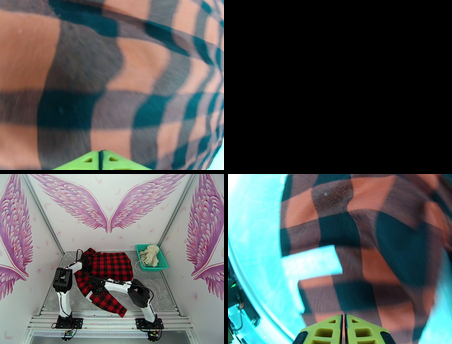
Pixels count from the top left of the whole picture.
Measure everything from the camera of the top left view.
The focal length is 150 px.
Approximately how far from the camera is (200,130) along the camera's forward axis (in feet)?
0.69

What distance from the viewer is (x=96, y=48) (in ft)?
0.33

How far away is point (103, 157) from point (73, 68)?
2.31 inches

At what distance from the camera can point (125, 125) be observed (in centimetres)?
12.4

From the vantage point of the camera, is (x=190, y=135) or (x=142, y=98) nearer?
(x=142, y=98)

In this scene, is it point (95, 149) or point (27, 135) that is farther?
point (95, 149)

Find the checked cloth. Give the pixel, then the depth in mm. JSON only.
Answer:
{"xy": [80, 69], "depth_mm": 98}

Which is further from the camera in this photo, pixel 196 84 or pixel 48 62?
pixel 196 84

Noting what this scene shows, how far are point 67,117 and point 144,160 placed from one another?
4.08 inches

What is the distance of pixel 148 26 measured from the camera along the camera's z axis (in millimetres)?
119

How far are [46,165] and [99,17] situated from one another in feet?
0.39

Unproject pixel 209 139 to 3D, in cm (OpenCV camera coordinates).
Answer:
(21.0, 11.7, 25.1)

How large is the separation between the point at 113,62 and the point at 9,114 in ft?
0.27

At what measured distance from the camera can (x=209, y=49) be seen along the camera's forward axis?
0.600 ft

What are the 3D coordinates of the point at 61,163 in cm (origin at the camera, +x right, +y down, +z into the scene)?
(-3.9, 6.2, 10.3)

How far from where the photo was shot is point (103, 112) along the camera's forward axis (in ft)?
0.37

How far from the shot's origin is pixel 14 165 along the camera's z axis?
83 millimetres

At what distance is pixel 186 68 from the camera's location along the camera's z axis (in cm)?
15.5
